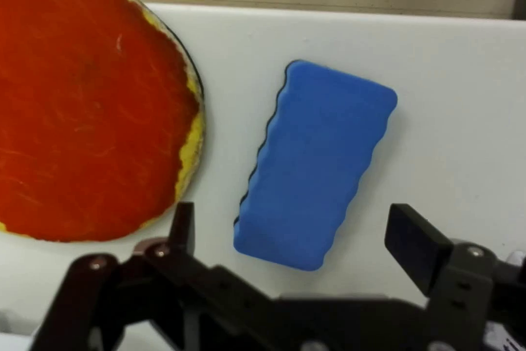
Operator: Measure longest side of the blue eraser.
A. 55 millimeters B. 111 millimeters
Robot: B. 111 millimeters
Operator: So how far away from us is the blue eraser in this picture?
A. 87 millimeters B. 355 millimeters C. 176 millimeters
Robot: C. 176 millimeters
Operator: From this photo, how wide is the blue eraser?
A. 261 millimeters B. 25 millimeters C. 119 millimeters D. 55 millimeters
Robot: D. 55 millimeters
